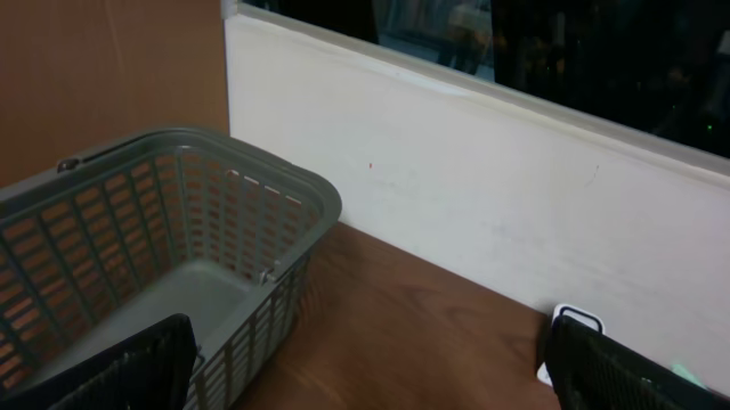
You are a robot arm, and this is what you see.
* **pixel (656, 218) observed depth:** 561mm
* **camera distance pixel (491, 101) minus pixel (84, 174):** 149mm
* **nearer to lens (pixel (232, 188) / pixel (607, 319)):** pixel (232, 188)
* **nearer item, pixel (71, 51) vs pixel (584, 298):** pixel (71, 51)
